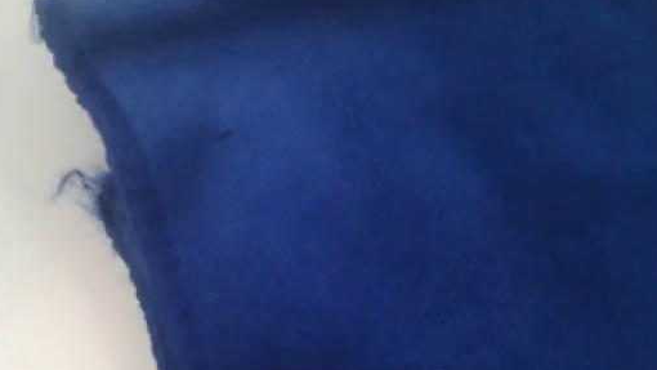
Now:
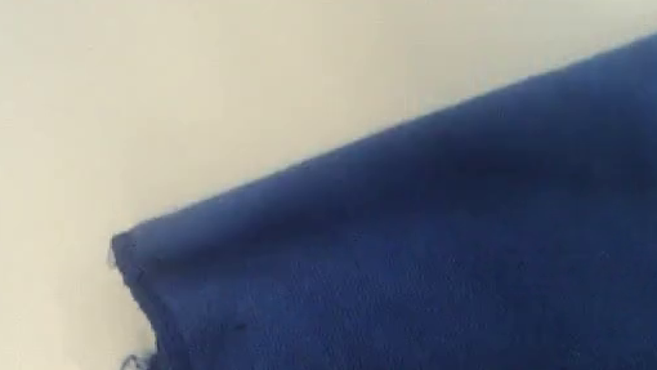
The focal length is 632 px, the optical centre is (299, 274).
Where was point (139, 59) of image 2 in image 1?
out of view
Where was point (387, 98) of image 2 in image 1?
out of view
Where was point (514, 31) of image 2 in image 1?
out of view
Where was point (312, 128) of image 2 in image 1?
out of view
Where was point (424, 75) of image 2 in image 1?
out of view
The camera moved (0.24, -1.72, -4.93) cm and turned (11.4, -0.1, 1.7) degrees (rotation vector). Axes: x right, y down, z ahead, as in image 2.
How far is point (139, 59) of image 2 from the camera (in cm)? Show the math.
Same point in image 1: out of view, so can't triangulate
Depth ≈ 20.0 cm
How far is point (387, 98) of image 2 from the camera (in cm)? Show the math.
Same point in image 1: out of view, so can't triangulate
Depth ≈ 19.6 cm
